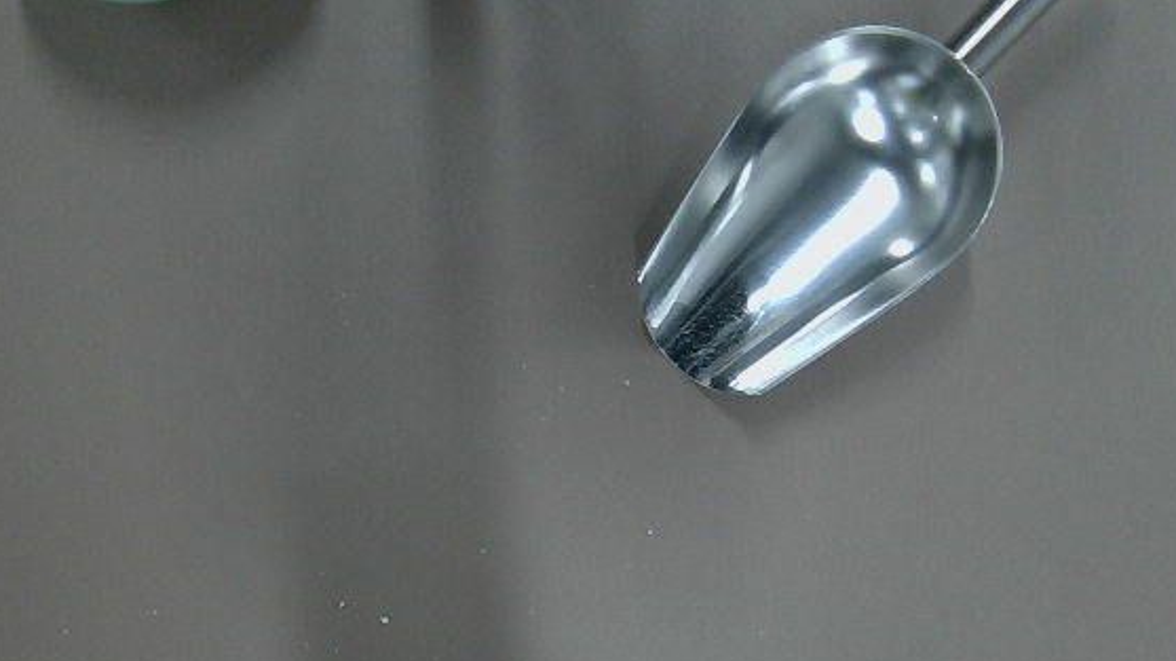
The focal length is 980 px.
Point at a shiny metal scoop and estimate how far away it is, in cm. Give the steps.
Pixel: (849, 180)
Opposite edges: (777, 71), (968, 241)
Span in pixels = √((968 - 777)² + (241 - 71)²) = 256 px
Actual span ≈ 9.6 cm
Distance = focal length × actual span / span in pixels = 980 × 9.6 / 256 = 36.8 cm
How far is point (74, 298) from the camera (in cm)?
42.2
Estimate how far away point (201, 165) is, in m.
0.42
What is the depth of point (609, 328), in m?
0.41
